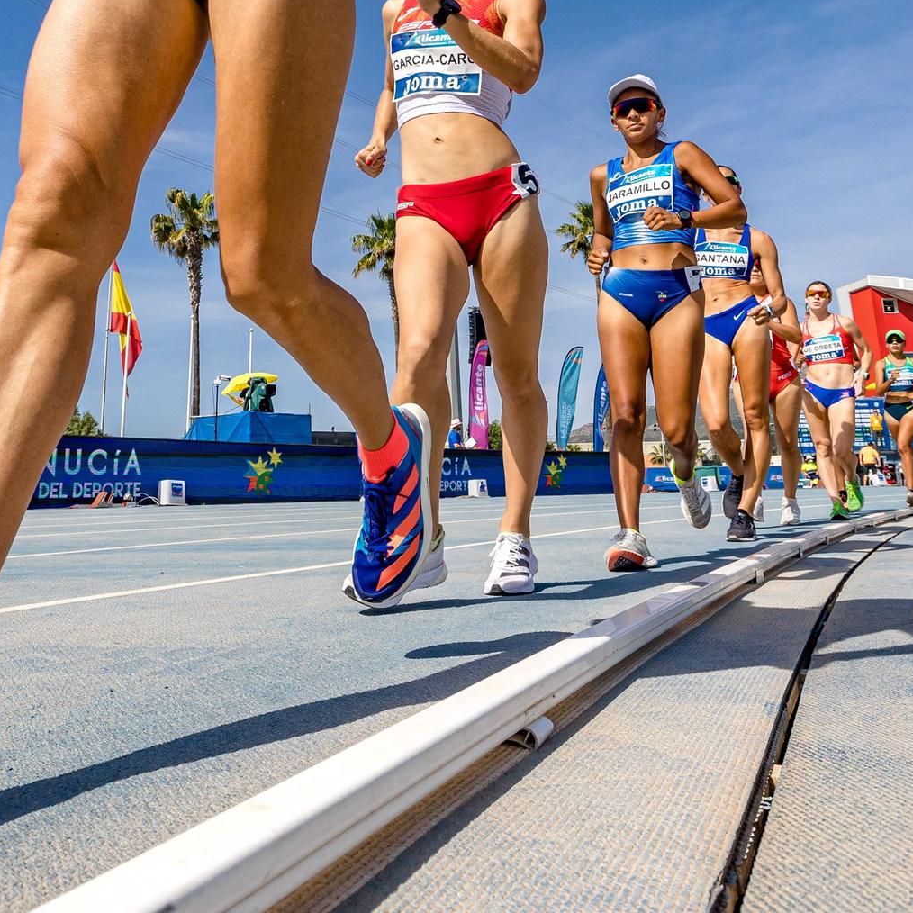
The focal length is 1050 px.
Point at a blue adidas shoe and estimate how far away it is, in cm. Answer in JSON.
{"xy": [396, 525], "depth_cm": 141.5}
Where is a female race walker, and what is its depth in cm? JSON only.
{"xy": [463, 197], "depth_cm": 194.3}
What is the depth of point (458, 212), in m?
1.947
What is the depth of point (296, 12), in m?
1.058
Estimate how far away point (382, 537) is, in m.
1.419
